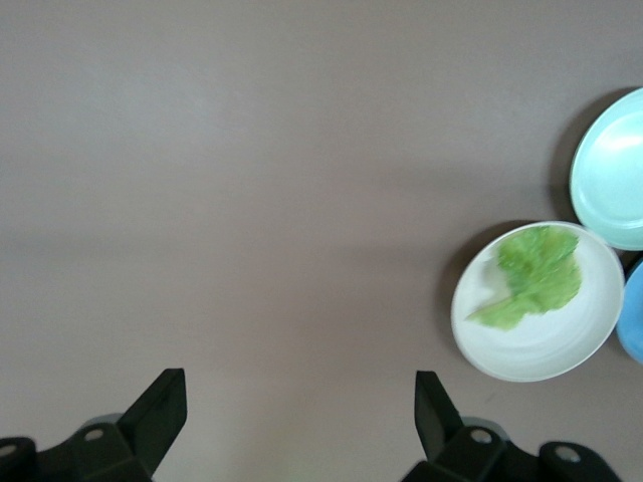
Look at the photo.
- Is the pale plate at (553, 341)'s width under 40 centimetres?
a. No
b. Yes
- b
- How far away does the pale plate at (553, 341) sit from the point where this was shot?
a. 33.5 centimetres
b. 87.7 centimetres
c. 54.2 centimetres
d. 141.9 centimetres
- c
